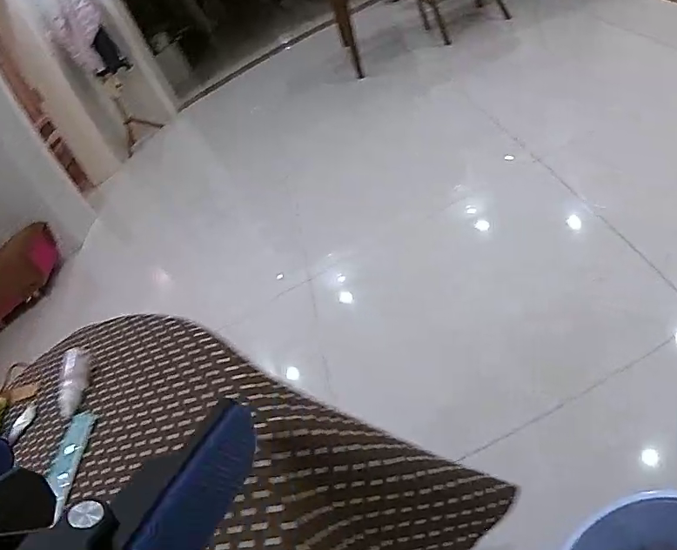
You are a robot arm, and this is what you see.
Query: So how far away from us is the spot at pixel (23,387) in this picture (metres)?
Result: That's 0.47m.
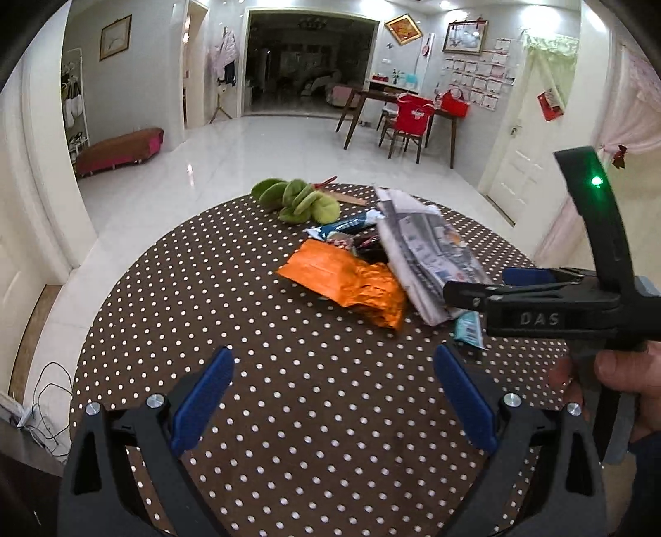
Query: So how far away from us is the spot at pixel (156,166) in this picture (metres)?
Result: That's 2.04m.
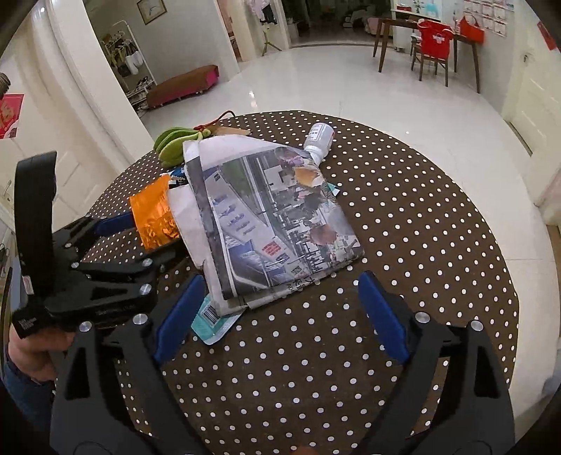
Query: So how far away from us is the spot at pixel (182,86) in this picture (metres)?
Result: That's 2.52m.
